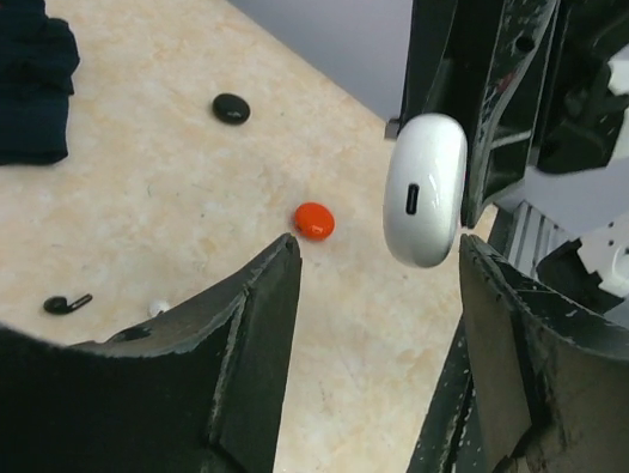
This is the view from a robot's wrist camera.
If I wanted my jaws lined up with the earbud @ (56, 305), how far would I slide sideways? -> 24.9 centimeters to the left
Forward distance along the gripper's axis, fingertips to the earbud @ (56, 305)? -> about 7.5 centimeters
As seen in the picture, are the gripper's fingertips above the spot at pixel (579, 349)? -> yes
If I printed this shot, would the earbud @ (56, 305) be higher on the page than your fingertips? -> no
